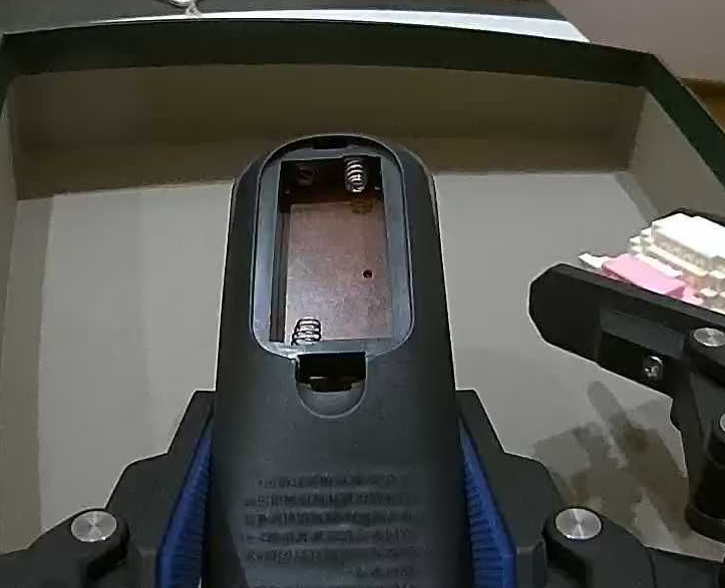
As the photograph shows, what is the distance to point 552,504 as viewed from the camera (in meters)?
0.08

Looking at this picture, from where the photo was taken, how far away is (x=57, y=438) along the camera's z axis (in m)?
0.15

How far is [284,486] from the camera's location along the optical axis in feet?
0.29

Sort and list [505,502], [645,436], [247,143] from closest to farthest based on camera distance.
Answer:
[505,502] < [645,436] < [247,143]

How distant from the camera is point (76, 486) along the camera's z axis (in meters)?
0.15

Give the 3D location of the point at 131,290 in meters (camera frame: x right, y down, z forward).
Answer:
(-0.073, 0.000, 0.186)

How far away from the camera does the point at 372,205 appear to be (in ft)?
0.39

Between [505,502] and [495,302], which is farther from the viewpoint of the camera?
[495,302]

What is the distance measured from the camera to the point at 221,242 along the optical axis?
0.669 feet

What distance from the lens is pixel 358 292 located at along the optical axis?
108mm

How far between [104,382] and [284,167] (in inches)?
3.47

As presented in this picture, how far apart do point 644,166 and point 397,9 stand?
2.688 ft

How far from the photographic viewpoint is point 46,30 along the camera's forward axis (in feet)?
0.56

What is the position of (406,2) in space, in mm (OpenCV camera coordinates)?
(82, -508, 997)

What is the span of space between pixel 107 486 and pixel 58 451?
0.02m

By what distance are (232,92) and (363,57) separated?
50 mm

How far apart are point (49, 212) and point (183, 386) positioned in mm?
83

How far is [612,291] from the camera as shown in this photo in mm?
120

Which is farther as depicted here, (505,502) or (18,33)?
(18,33)

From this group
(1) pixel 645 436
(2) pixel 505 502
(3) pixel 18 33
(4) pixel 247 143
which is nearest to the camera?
(2) pixel 505 502

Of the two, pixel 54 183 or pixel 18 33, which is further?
pixel 54 183

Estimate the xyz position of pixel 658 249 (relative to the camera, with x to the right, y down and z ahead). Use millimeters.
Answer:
(72, -10, 137)
